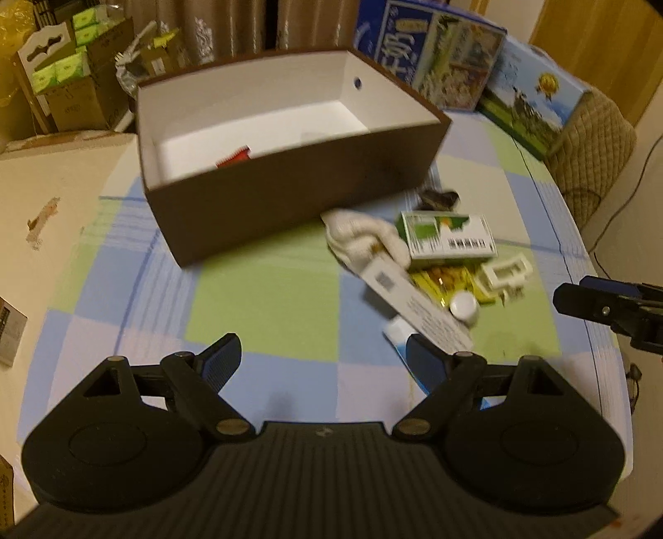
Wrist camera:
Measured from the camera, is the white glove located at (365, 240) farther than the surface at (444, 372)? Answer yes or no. Yes
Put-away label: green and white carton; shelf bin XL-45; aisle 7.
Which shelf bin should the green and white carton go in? The green and white carton should go in shelf bin XL-45.
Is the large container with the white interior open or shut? It is open at the top.
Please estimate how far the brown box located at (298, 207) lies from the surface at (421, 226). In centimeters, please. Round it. 13
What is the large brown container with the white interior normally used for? It is normally used for holding or storing things.
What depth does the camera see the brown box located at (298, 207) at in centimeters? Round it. 33
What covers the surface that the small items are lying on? A checked tablecloth
